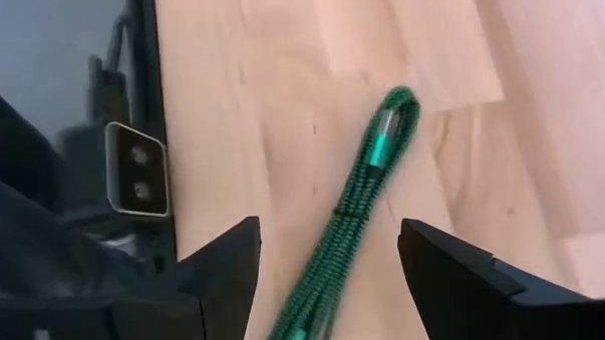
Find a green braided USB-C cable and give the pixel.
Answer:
[362, 186]

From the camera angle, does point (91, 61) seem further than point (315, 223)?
Yes

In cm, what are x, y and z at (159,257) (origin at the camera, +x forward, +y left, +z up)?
(17.0, 7.5, -4.6)

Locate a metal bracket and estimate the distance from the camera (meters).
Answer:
(135, 181), 0.143 meters

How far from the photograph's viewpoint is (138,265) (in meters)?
0.169

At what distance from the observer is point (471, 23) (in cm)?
18.3

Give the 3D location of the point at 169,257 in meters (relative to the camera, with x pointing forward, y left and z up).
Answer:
(0.169, 0.069, -0.045)

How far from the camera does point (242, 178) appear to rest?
17.9 centimetres

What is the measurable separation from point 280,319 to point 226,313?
97 millimetres

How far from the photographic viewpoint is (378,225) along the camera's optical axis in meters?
0.168

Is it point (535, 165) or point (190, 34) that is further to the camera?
point (190, 34)

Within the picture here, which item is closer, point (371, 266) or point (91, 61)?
point (371, 266)

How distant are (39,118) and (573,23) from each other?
312 millimetres

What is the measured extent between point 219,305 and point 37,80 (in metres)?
0.219

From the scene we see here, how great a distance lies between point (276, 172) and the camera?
0.582 ft

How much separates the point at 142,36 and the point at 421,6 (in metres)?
0.169

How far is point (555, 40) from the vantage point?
0.577 ft

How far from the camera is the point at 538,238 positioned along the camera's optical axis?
160 millimetres

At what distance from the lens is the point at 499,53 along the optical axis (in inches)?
6.99
